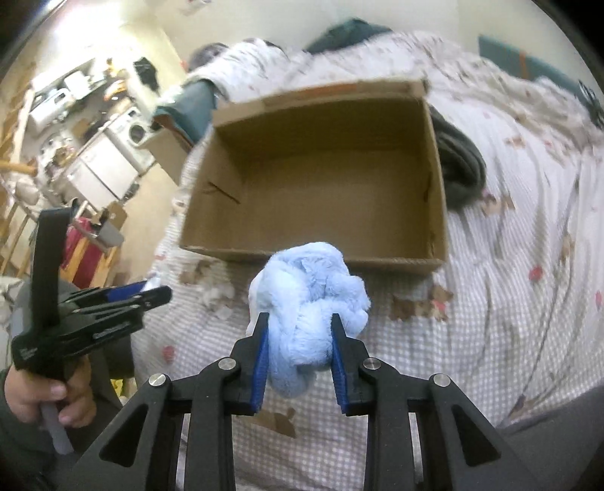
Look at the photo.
What's the distance from my viewpoint to the surface at (328, 378), in inches? No need to be exact. About 8 inches.
From the camera, how far is the blue plush toy at (308, 298), in inches? No need to be exact. About 5 inches.
Estimate, in the real 3D scene, the distance from the surface at (402, 294) to the open cardboard box at (324, 181). Answer in inches. No need to be exact. About 7 inches.
In this image, which is closer: the surface at (402, 294) or the open cardboard box at (324, 181)? The surface at (402, 294).
Which is nearer to us in this shot, the surface at (170, 257) or the surface at (143, 235)? The surface at (170, 257).
Find which of the surface at (438, 258) and the surface at (132, 318) lies farther from the camera. The surface at (438, 258).
what's the real distance the blue plush toy at (308, 298) to the surface at (132, 318)
Answer in inches. No need to be exact. About 5 inches.
How much distance separates the camera from the surface at (272, 192), in inches? No need to be exact. About 14 inches.
